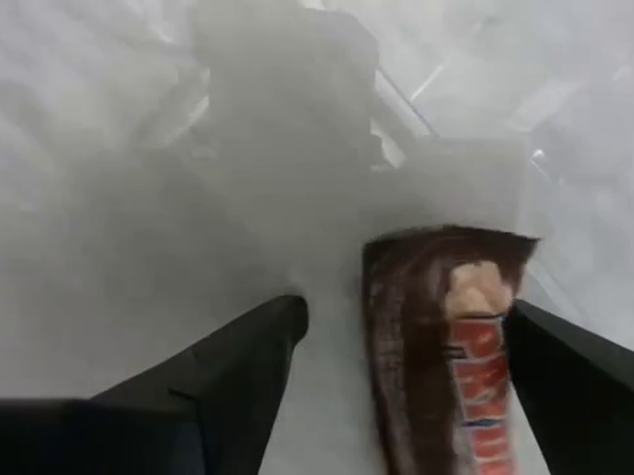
The fingertips will meet the dark brown candy bar after a gripper-frame move of 0.8 centimeters right, 0.4 centimeters down and 1.8 centimeters back.
